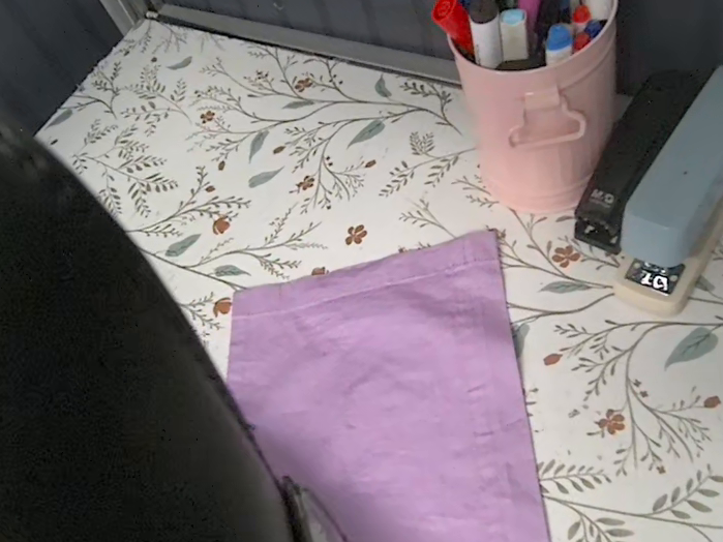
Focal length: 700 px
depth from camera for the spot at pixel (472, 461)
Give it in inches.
~15.0in.
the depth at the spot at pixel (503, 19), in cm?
~36.8cm.
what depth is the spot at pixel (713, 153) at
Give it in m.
~0.375m.
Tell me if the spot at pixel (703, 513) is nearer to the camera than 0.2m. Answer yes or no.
No.
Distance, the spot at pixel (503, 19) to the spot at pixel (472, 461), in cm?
~22.2cm.
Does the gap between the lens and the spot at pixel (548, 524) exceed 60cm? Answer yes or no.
No.
